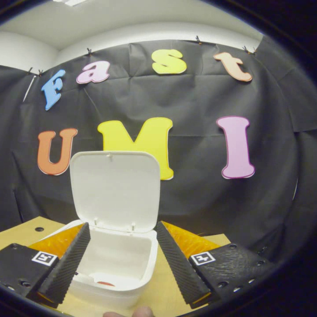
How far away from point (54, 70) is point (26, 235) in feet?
4.353

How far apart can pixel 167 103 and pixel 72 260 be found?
2.149ft

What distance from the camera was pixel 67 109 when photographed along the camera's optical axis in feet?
2.088

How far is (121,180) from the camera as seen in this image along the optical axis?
259 mm

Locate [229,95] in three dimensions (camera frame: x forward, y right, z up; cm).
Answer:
(55.6, 36.8, 33.9)

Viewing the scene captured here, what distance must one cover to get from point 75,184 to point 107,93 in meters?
0.576

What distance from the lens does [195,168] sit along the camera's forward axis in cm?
57.0

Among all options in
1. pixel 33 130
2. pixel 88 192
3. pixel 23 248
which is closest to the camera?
pixel 23 248

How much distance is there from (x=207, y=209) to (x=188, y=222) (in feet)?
0.369

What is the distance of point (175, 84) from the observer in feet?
1.954

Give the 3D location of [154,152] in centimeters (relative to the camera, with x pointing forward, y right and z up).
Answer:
(59.1, -1.5, 2.6)

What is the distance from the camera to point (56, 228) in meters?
0.533

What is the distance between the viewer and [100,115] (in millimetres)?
616

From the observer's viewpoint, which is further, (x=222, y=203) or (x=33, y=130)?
(x=33, y=130)

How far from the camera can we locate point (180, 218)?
57.6 centimetres

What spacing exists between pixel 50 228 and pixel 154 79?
1.070 m

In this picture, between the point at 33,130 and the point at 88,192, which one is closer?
the point at 88,192

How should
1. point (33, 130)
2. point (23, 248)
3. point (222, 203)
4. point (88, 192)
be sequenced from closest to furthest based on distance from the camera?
point (23, 248) < point (88, 192) < point (222, 203) < point (33, 130)

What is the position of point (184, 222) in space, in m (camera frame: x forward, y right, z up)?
(0.578, 0.135, -0.323)

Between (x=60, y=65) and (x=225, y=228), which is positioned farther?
(x=60, y=65)

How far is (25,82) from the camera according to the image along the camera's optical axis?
0.607 metres

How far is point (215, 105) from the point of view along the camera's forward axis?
1.874 ft

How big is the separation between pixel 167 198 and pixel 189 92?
0.549m
